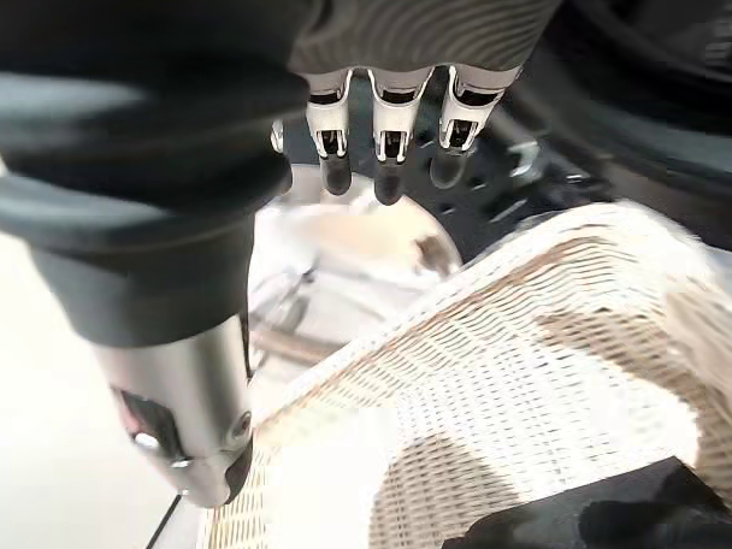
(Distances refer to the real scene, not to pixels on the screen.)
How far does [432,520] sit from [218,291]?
0.866ft

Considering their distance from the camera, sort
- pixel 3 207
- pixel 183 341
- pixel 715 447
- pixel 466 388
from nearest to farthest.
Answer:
pixel 3 207 < pixel 183 341 < pixel 715 447 < pixel 466 388

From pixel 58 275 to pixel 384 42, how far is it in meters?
0.07

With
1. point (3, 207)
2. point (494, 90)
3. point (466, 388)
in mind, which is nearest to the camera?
point (3, 207)

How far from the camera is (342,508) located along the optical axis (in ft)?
0.98

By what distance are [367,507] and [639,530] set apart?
0.18 metres

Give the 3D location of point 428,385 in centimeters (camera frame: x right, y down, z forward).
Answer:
(5.0, 9.0, 30.6)

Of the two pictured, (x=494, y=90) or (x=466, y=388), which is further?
(x=466, y=388)

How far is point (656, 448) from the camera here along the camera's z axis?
21.6 centimetres

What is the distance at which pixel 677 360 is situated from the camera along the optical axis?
0.23m

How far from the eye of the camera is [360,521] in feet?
0.94

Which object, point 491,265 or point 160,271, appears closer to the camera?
point 160,271

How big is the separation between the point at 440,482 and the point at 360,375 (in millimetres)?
95

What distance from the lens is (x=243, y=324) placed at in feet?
0.28

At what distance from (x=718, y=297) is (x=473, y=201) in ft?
0.79

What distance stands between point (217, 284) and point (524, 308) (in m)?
0.24

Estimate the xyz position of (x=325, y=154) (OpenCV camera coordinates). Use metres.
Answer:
(-0.019, -0.055, 0.178)

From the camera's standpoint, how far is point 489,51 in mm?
83

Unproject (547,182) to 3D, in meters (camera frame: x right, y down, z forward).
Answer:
(0.175, -0.089, 0.389)

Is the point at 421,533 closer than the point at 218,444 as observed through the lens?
No

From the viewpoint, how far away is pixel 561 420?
0.808ft

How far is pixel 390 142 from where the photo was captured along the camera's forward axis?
16.8cm

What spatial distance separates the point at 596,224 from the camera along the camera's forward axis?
23.3cm
